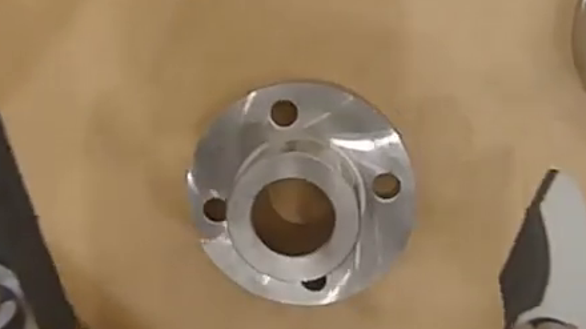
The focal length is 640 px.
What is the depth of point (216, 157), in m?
0.154
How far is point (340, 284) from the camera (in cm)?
15.6
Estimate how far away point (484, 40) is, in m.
0.147
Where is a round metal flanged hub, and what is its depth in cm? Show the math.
Location: (297, 179)
Edges: (190, 212), (412, 175)
Span in the image = √((412 − 190)² + (212 − 175)²) = 225 px
True span ≈ 5.4 cm
Distance from the camera = focal length × true span ÷ span in the image = 640 × 5.4 ÷ 225 = 15.4 cm
